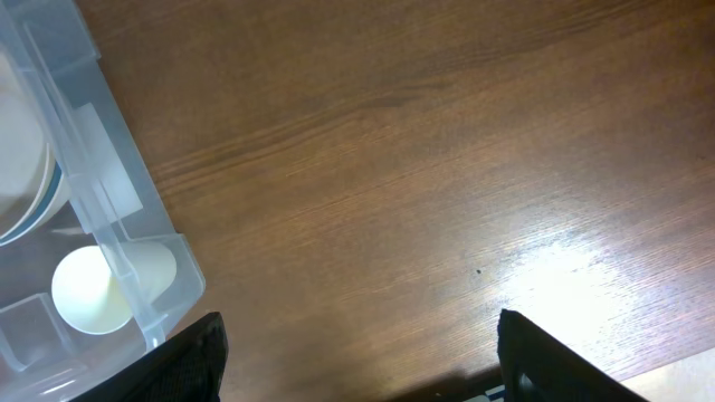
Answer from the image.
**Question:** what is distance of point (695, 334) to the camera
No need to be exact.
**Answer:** 16 in

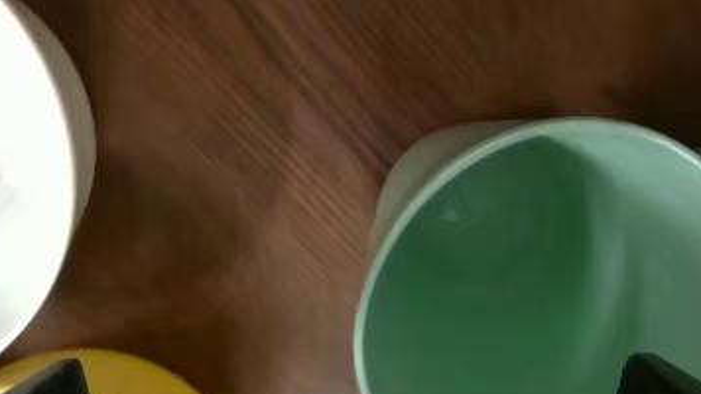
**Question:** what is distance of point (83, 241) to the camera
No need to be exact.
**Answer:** 8 in

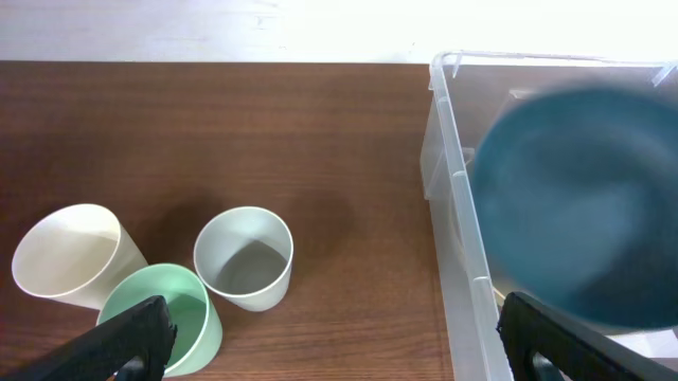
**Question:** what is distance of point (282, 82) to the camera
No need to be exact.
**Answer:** 20 in

